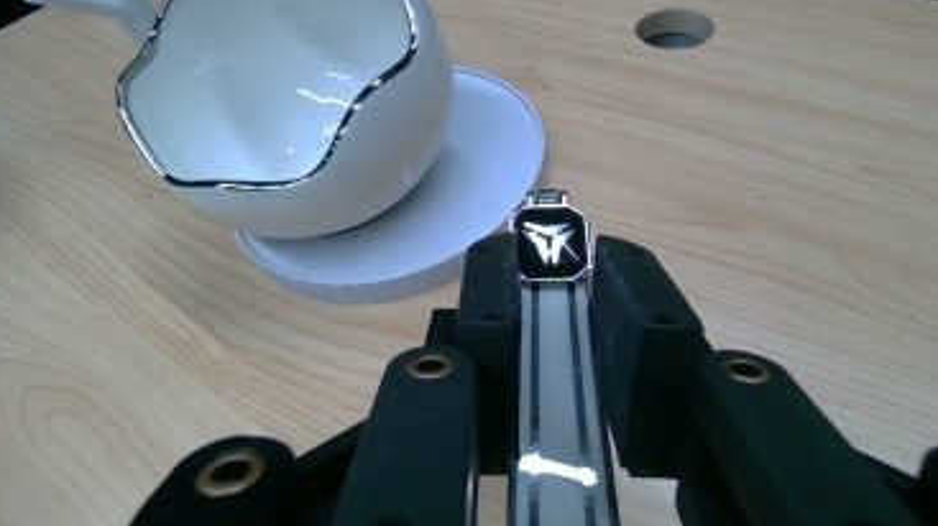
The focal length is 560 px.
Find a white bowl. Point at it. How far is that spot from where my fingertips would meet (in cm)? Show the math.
Where the fingertips would meet: pixel (554, 295), depth ~ 11.2 cm
White bowl: pixel (282, 88), depth ~ 28.1 cm
Ahead = object depth - fingertip depth = 28.1 - 11.2 = 16.9 cm
Right of the fingertips ~ -12.5 cm
Down from the fingertips ~ -9.5 cm
Total distance = sqrt(ahead**2 + right**2 + down**2) = sqrt(16.9**2 + (-12.5)**2 + (-9.5)**2) = 23.1 cm
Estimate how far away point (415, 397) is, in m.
0.07
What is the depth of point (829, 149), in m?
0.28
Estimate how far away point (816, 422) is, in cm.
6.2
